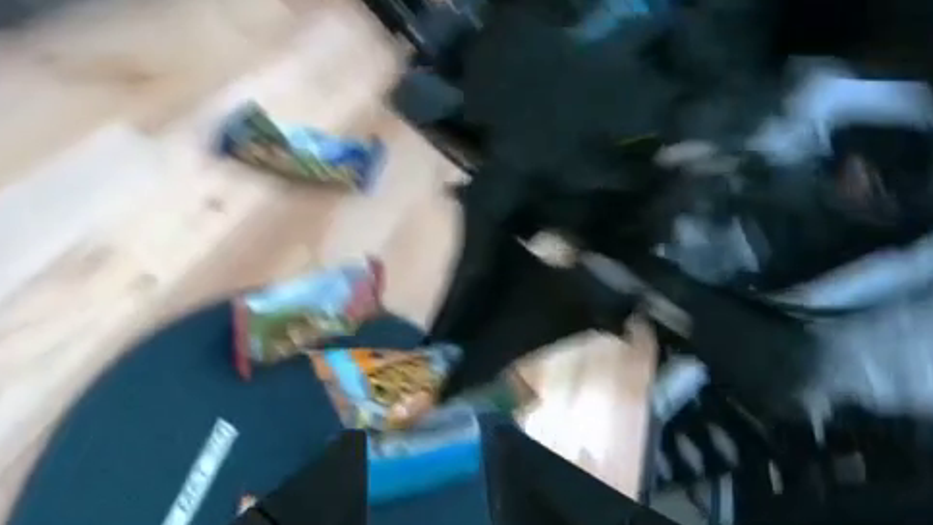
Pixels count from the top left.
[INFO] the white label strip sideways distance from gripper: left by 95 millimetres
[INFO] TCP to the white label strip along tool axis: 182 millimetres
[INFO] Cam-frame gripper up/down to face the white label strip: down
